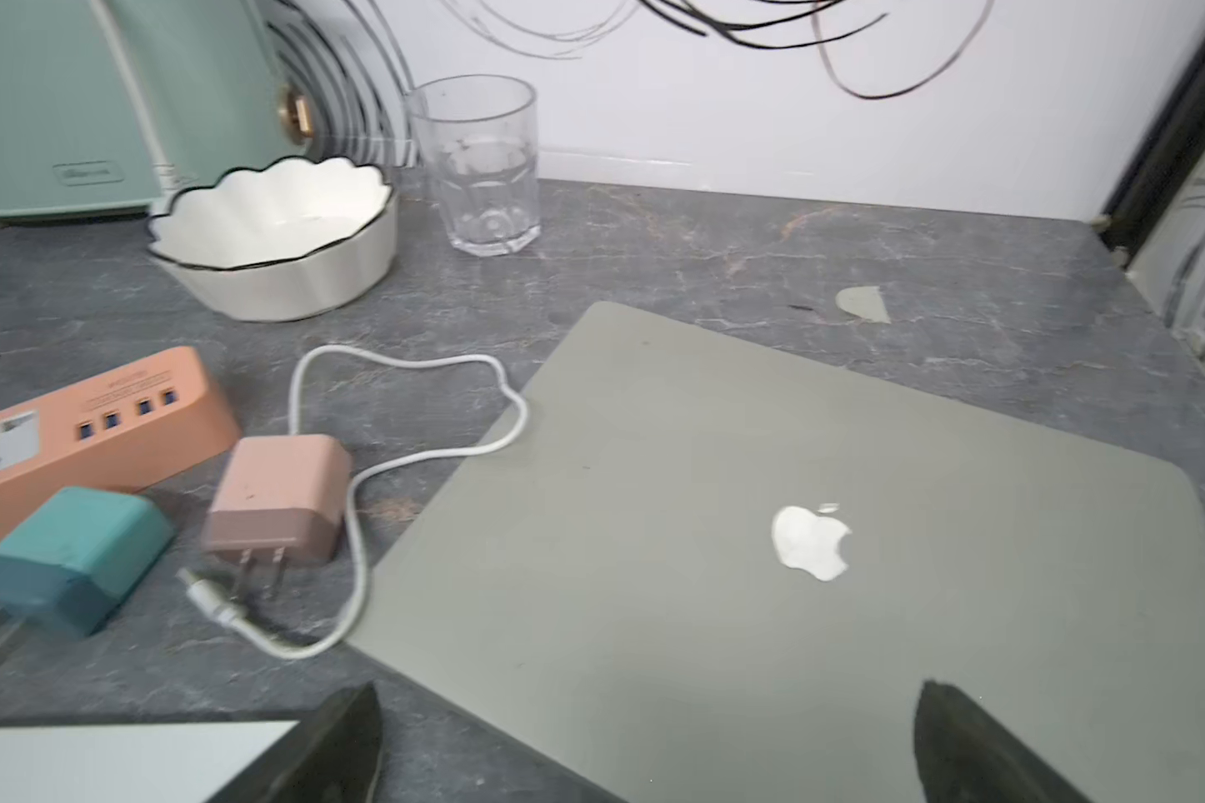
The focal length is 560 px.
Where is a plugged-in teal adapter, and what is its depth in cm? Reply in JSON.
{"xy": [57, 575], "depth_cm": 20.1}
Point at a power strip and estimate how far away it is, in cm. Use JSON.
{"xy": [141, 422], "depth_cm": 24.9}
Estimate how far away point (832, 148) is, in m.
0.478
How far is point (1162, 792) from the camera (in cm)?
17.0
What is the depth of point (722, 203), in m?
0.456
